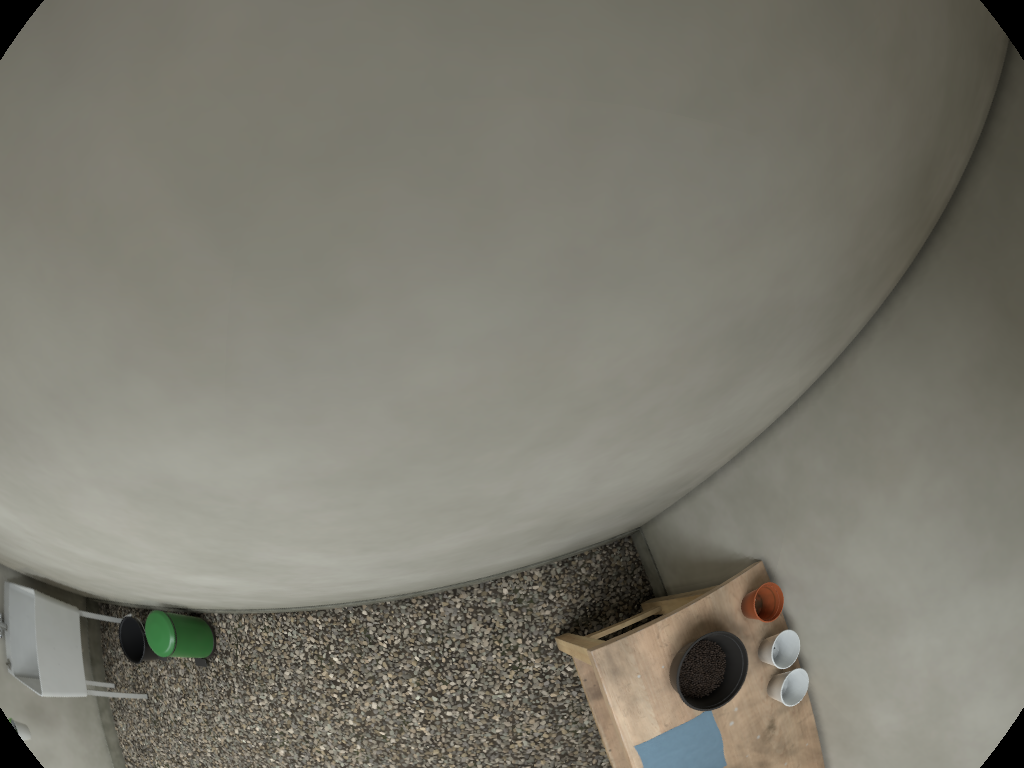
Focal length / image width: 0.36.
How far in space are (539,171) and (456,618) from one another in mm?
1837

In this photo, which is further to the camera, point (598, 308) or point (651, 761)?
point (651, 761)

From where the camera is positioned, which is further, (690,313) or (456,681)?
(456,681)

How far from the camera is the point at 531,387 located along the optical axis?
0.31 metres

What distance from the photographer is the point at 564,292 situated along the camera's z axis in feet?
0.75

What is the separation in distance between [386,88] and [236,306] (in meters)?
0.14

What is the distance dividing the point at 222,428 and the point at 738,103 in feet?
1.37

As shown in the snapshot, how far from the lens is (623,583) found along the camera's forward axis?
161.8 centimetres

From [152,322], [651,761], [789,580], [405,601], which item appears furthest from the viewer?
[405,601]

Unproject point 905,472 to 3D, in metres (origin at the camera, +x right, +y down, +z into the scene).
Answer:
(0.818, 0.184, 0.422)

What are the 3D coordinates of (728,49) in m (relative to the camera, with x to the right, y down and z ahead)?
(0.111, -0.171, 0.106)

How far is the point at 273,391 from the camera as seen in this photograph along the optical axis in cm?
21.7

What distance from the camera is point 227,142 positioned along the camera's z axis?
0.305 feet

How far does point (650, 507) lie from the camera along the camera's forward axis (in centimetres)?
119.2

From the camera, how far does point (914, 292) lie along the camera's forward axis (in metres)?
0.36

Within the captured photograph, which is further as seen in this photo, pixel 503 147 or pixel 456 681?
pixel 456 681

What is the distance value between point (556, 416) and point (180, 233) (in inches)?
13.45

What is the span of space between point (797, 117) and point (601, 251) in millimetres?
176

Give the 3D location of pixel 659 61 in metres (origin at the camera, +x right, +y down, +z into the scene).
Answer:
(0.069, -0.151, 0.113)

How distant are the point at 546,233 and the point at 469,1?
0.415 ft

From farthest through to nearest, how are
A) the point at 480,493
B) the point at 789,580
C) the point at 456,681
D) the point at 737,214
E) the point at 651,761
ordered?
the point at 456,681 > the point at 789,580 > the point at 651,761 > the point at 480,493 > the point at 737,214

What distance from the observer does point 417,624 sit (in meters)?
1.46

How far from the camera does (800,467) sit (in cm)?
73.2
